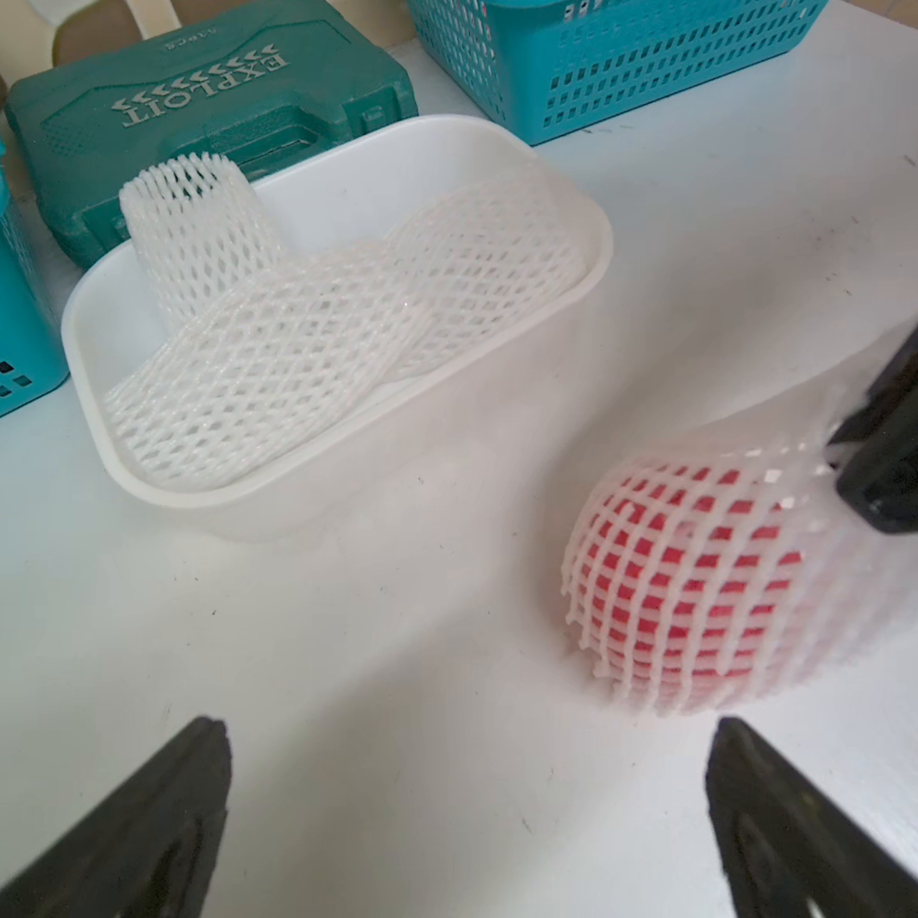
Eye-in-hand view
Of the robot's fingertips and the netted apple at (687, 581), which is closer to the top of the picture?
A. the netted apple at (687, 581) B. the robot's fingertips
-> A
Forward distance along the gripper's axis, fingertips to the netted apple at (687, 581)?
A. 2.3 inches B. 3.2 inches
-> A
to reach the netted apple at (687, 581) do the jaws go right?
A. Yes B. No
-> A
